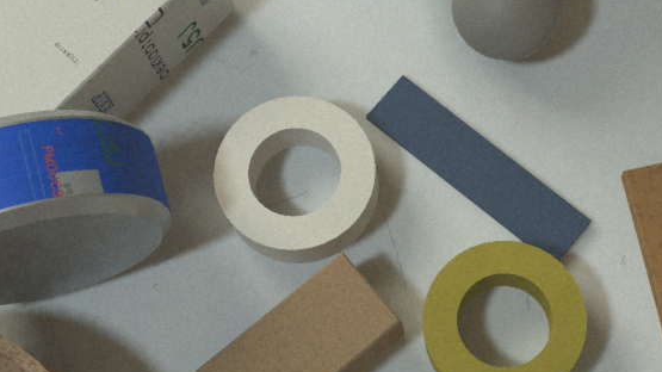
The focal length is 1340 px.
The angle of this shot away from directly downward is 18°.
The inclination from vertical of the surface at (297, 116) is 90°.
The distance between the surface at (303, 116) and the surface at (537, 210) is 3.5 inches.
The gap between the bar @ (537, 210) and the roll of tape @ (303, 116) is 0.3 inches.
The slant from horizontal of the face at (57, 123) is 33°.
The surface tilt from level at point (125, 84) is 90°.
